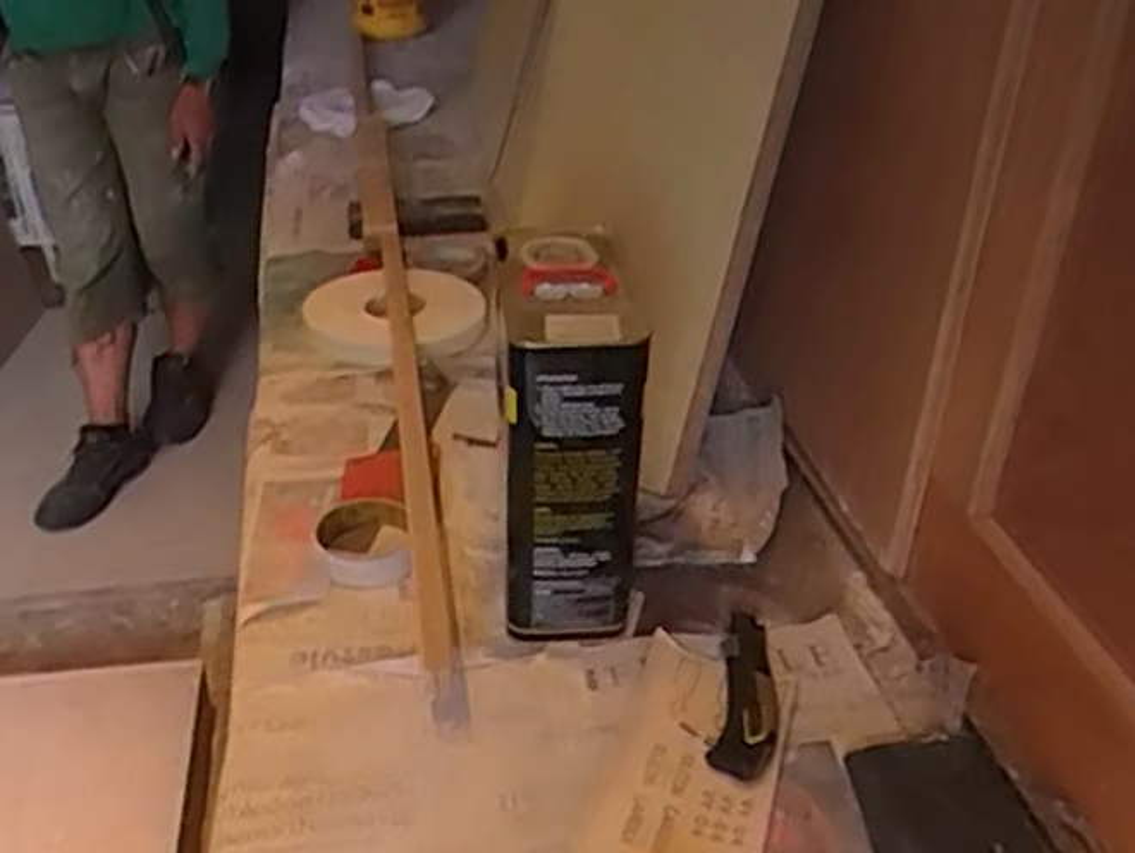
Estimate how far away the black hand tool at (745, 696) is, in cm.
75.1
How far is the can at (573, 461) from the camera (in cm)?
79.2
